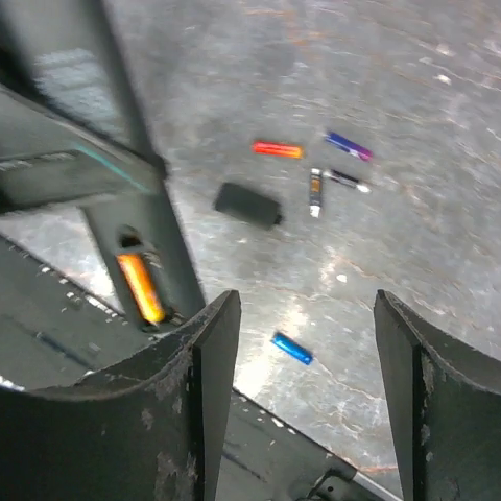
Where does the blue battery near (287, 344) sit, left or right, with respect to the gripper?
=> left
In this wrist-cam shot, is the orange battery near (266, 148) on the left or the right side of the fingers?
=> left
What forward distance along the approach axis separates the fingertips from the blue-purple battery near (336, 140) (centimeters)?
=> around 22.3 cm
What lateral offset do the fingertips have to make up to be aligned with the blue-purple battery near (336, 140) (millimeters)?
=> 27 mm to the right
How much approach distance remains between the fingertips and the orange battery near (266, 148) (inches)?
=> around 8.5 in
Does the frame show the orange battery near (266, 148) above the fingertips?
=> yes
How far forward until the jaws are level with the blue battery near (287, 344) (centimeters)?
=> around 9.7 cm
